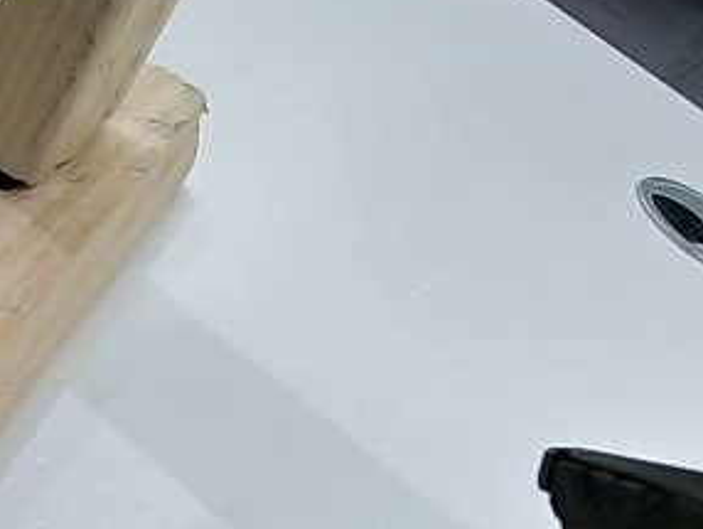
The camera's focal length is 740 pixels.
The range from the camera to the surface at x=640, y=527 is 8.3 cm.
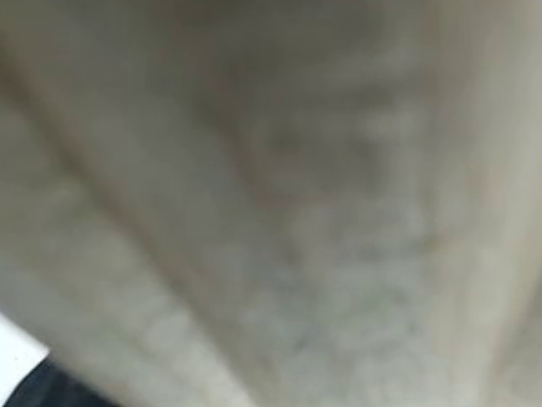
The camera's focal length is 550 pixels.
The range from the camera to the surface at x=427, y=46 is 3.5 cm.
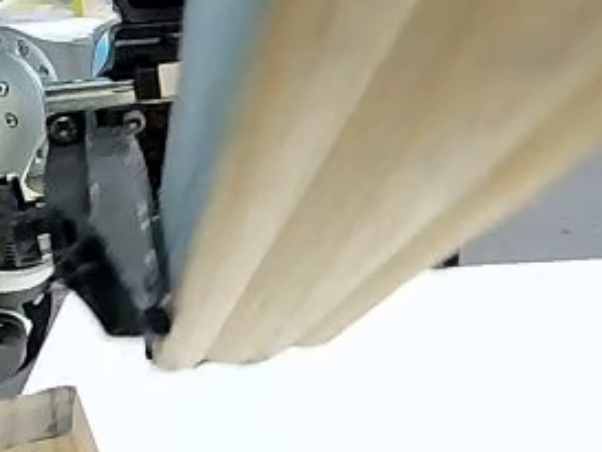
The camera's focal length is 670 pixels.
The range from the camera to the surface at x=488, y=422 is 49.5 cm.
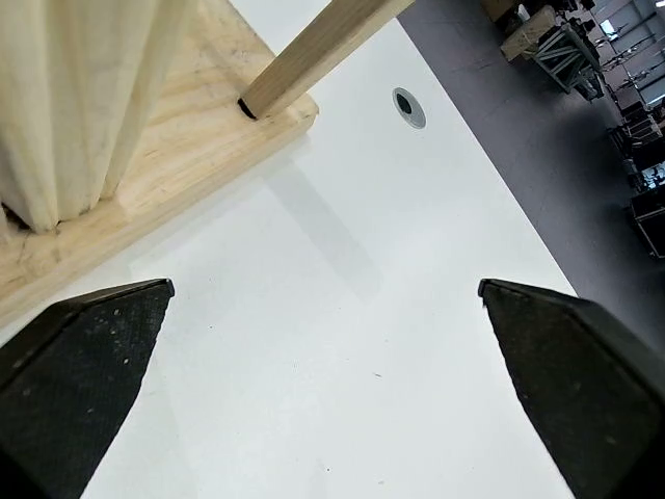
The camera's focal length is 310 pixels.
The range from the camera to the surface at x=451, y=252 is 33.9 cm.
